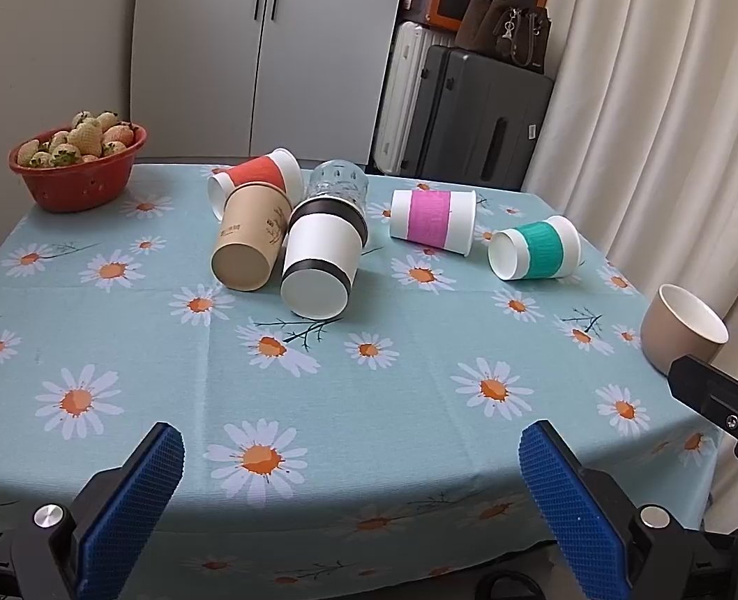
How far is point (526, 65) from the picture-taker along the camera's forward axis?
1.173 metres

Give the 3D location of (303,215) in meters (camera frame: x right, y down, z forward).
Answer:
(-0.057, -0.074, 0.370)

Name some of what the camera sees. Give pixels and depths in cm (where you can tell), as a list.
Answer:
- curtain (735, 86)
- red-sleeved cup (257, 176)
- clear glass (340, 184)
- pink-sleeved cup (433, 222): 45.6 cm
- green-sleeved cup (537, 248): 43.7 cm
- daisy tablecloth (227, 392): 27.5 cm

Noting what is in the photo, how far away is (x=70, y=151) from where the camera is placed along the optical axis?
1.172 feet

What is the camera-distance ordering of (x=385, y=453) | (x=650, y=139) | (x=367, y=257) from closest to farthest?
(x=385, y=453), (x=367, y=257), (x=650, y=139)

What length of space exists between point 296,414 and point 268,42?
156.4cm

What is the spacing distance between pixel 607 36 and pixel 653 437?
1.231 meters

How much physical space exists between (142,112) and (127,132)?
124.5cm

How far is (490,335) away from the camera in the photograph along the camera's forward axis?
380 millimetres

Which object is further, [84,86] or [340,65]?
[340,65]

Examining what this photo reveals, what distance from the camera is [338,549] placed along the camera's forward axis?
28.0cm

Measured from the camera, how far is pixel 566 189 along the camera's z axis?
50.31 inches

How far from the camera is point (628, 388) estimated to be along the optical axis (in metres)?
0.353

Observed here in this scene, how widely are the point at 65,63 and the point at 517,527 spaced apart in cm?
136.9

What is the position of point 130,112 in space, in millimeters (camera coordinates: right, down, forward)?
(-935, -749, 1404)

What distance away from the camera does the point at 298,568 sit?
29.5cm

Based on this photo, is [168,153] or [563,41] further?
[168,153]

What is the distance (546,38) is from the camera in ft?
3.854
